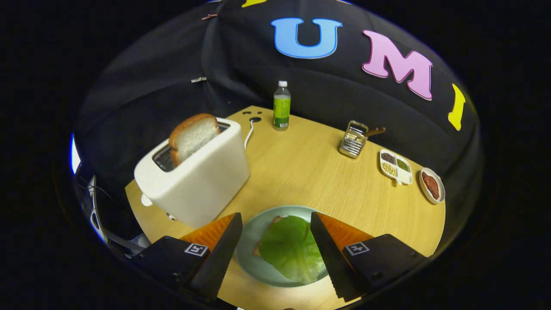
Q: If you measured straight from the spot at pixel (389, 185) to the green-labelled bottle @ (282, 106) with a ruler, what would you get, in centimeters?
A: around 47.0 centimeters
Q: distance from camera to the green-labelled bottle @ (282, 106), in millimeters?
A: around 462 millimeters
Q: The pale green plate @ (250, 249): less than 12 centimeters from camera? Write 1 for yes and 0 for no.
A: 0
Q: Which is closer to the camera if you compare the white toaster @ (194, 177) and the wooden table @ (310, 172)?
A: the white toaster
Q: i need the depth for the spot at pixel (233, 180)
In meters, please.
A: around 0.259 meters
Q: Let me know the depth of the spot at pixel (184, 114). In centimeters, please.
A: around 64.6 centimeters
